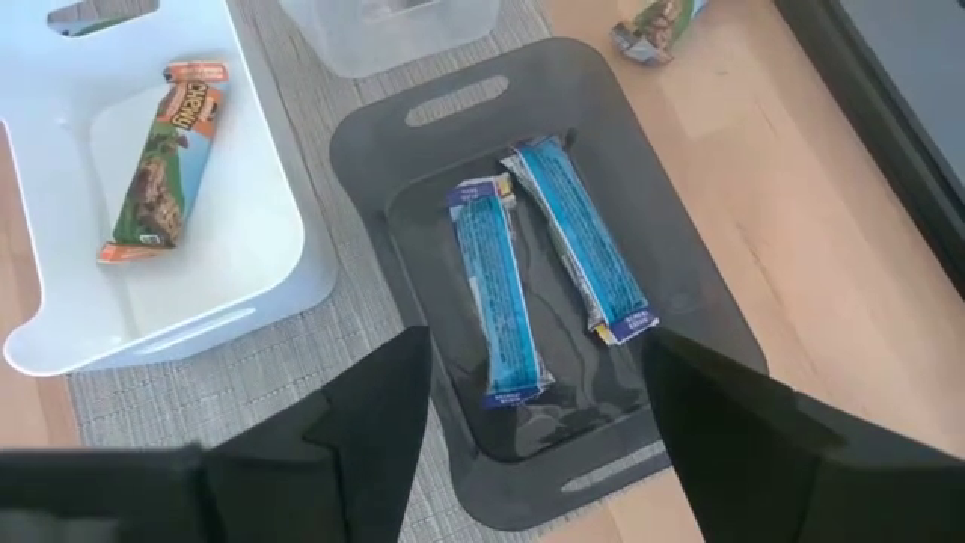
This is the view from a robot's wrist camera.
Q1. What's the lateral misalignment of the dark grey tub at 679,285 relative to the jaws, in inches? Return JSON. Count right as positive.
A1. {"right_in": 3.4}

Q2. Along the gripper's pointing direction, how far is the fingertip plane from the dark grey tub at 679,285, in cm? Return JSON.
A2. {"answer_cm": 12.7}

